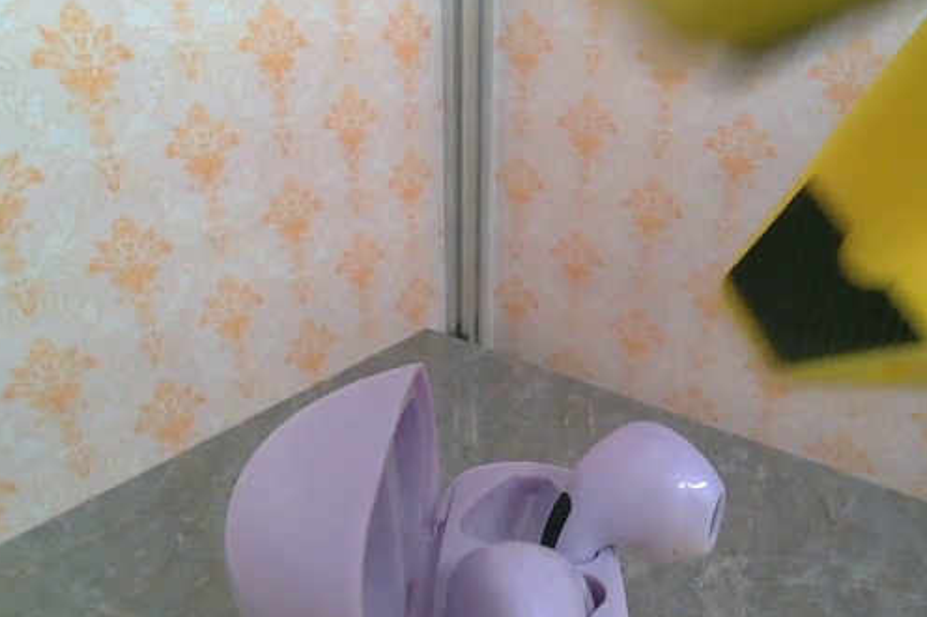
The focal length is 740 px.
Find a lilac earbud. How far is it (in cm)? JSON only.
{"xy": [645, 496], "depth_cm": 7.5}
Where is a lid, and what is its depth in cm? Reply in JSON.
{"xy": [329, 520], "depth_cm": 5.9}
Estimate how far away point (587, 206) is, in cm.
69.4
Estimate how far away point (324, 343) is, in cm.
67.8
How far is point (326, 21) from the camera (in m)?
0.57
